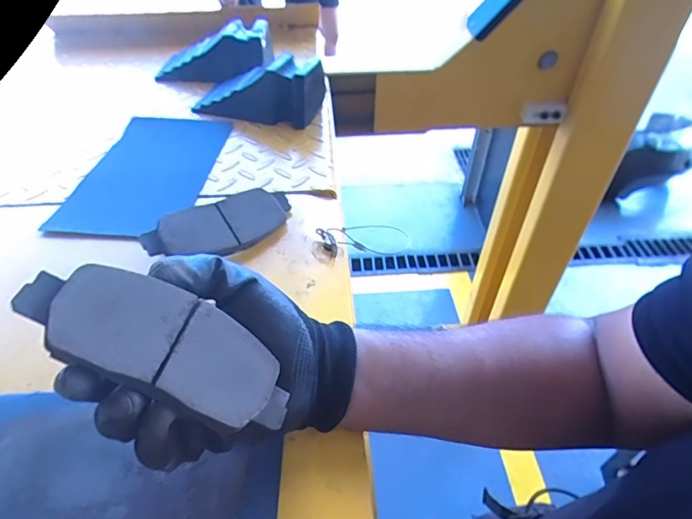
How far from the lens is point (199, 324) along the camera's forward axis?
9.86 inches

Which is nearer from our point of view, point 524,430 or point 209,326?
point 209,326

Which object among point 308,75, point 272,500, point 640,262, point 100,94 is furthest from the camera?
point 640,262

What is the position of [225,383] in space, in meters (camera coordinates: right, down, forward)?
(-0.066, 0.068, 0.246)

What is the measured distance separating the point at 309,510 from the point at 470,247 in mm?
2166

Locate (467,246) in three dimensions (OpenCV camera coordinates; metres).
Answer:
(0.625, -0.068, 2.330)

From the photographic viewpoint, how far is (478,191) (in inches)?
97.46

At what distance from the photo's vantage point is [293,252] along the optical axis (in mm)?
427

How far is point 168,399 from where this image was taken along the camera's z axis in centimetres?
22.9

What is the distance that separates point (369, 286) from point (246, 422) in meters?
1.888

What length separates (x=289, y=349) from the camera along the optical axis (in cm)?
27.2

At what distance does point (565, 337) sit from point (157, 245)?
1.128 feet

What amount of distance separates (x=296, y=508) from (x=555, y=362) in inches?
7.85

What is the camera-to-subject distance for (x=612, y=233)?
2.453m

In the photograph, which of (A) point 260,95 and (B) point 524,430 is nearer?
(B) point 524,430

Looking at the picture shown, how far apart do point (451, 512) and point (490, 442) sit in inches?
44.62

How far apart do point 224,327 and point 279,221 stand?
0.662 ft

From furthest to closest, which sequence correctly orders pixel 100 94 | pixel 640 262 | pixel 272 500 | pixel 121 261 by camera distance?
pixel 640 262, pixel 100 94, pixel 121 261, pixel 272 500

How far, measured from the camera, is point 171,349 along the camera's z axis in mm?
237

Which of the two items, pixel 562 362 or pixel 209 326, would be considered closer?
pixel 209 326

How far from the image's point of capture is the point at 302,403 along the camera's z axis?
273 mm

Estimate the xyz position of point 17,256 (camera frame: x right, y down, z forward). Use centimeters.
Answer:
(-30.7, -0.2, 42.2)

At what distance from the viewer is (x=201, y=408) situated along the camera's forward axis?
23.3 centimetres
